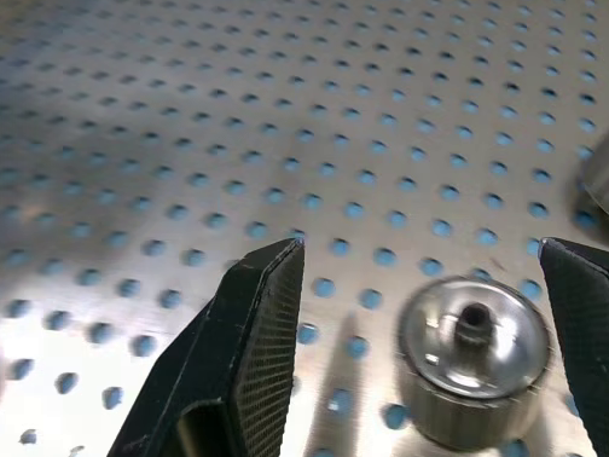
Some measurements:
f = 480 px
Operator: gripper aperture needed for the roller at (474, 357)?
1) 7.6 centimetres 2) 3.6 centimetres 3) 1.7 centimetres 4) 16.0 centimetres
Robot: 2
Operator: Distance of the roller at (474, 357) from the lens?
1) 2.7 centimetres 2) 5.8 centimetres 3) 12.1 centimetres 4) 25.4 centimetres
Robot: 3
